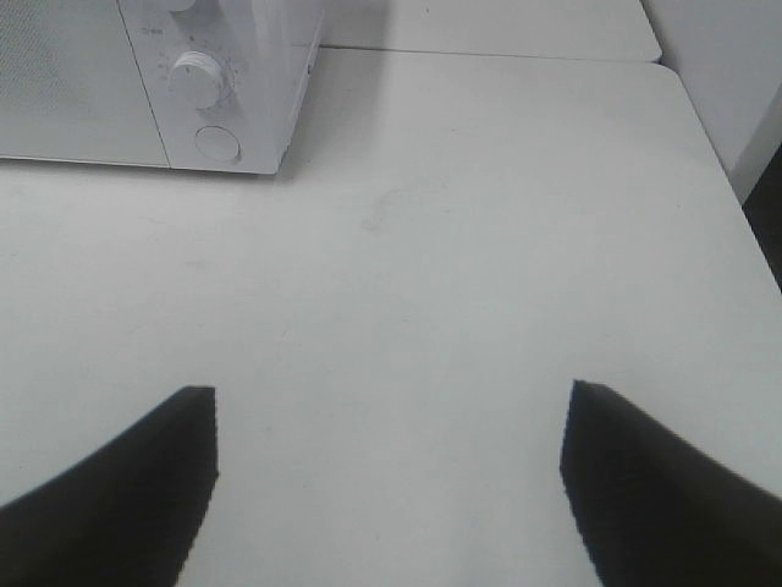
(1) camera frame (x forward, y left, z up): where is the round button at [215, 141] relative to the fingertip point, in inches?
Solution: (14.9, 5.6, 5.4)
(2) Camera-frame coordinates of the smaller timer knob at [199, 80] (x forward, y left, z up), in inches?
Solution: (17.3, 5.4, 5.3)
